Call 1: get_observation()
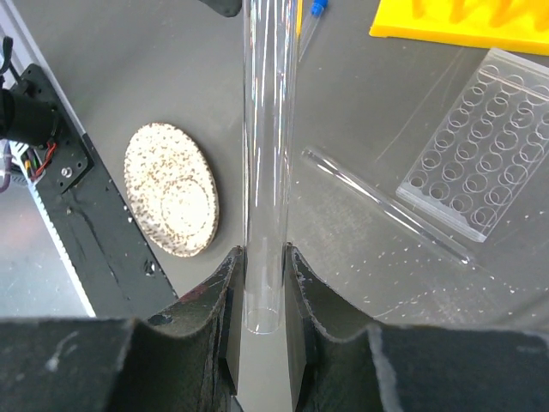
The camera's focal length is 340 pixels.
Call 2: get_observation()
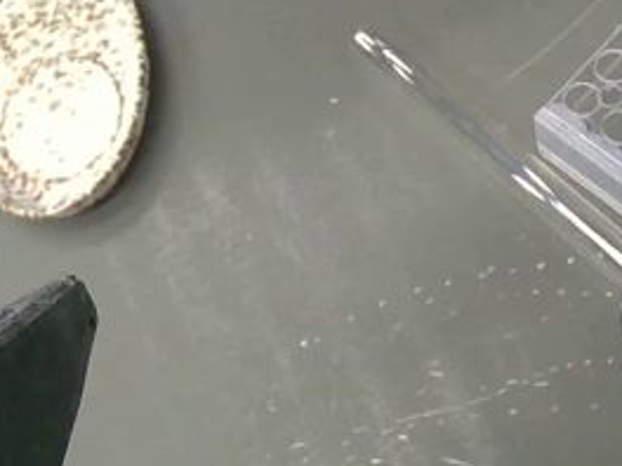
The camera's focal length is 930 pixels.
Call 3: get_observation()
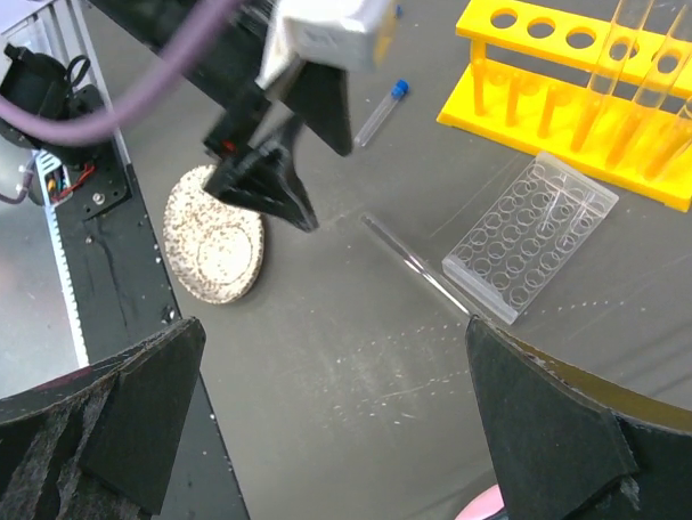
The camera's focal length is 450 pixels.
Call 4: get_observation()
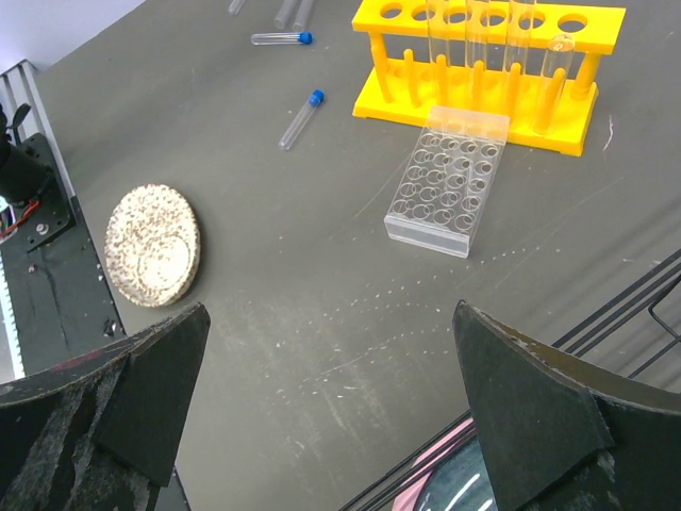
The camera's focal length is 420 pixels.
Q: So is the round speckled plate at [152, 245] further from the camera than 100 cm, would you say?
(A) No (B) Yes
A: (A) No
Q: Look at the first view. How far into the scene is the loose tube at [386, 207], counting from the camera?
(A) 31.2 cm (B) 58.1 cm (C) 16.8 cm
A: (A) 31.2 cm
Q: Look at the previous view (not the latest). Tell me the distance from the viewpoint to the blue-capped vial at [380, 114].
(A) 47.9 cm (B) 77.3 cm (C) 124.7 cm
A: (A) 47.9 cm
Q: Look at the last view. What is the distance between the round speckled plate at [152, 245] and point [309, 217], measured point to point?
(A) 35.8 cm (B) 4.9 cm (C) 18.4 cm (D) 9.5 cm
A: (C) 18.4 cm
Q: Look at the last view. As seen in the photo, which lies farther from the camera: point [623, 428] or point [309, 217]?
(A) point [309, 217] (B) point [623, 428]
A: (A) point [309, 217]
